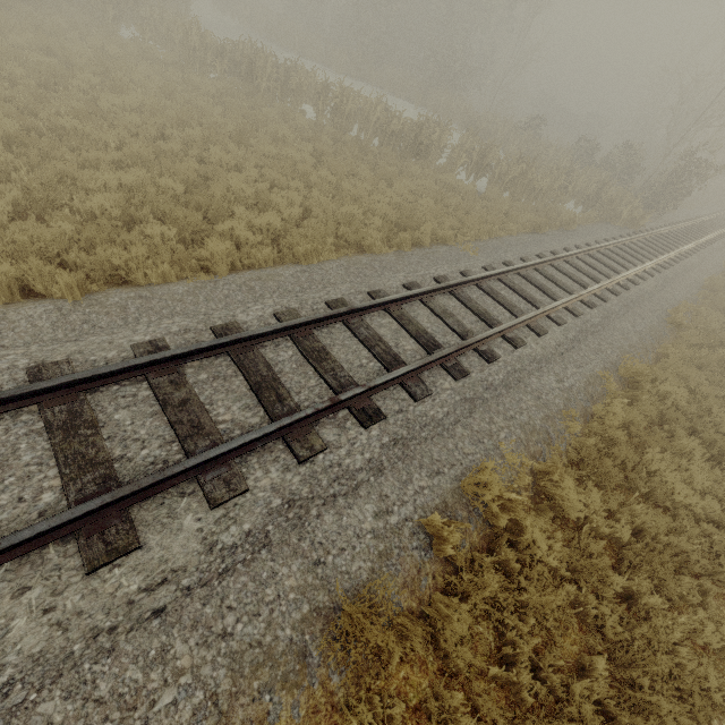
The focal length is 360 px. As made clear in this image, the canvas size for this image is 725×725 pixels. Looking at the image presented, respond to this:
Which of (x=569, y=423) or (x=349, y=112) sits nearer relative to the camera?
(x=569, y=423)

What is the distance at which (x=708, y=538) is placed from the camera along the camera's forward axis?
5887 millimetres

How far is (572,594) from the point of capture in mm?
4641

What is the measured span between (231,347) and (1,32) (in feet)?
56.4

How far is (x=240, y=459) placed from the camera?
4105 mm

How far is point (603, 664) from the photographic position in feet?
13.3

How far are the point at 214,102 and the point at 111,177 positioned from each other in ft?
30.1

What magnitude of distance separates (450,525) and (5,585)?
4.16 meters

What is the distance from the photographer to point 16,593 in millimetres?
2836

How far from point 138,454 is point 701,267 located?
78.6ft

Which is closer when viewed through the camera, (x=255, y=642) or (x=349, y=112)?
(x=255, y=642)

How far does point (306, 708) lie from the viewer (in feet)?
10.5

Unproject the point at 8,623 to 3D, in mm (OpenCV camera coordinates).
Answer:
(-2647, 1953, 2711)

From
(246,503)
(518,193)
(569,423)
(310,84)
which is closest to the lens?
(246,503)

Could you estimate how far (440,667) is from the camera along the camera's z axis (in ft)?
12.7

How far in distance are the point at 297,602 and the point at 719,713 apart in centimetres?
535

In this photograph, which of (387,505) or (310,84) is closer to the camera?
(387,505)

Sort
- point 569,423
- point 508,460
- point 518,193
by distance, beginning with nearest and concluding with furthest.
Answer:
point 508,460 < point 569,423 < point 518,193

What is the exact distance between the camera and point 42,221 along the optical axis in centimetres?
693

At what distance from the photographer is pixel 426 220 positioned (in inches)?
476

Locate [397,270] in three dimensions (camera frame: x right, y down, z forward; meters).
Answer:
(0.82, -2.18, 8.56)

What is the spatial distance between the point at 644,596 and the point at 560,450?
217 centimetres
